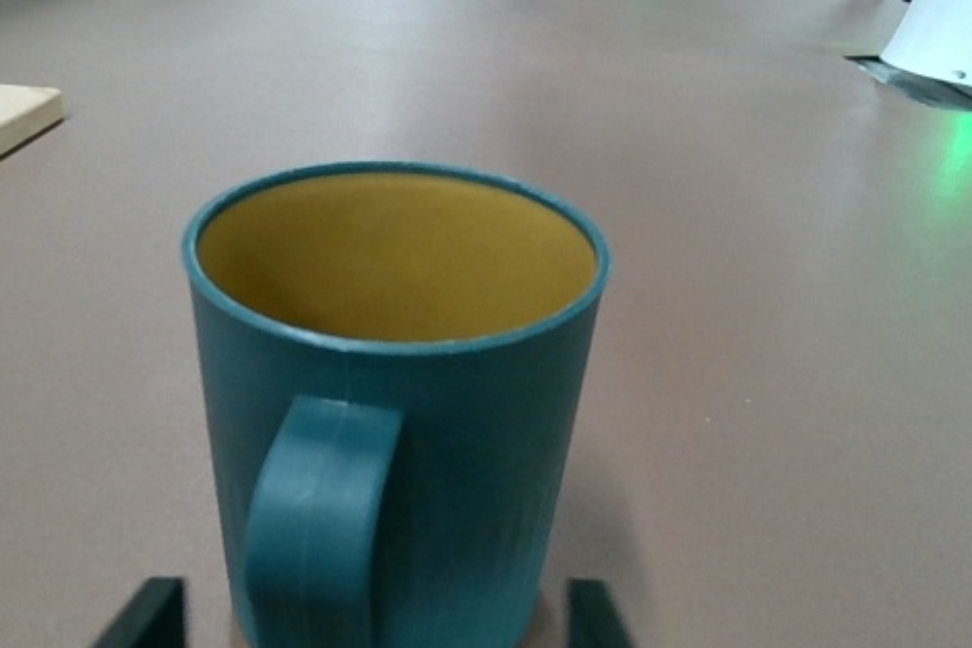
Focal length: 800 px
What's the remaining forward stroke to the cup near column 396, row 313? A rough figure will do. Reply in plain English.
In the gripper's forward direction, the gap from the tips to the cup near column 396, row 313 measures 40 millimetres.
State the lateral offset of the handle near column 313, row 512 with respect to the gripper tips. A rough figure will do. Reply in plain English.
The left/right displacement of the handle near column 313, row 512 relative to the tool tip is 6 millimetres to the left.
Please report the left/right offset of the cup near column 396, row 313 from the gripper. A rough figure will do. Reply in plain English.
The left/right gap between the gripper fingers and the cup near column 396, row 313 measures 2 millimetres to the right.
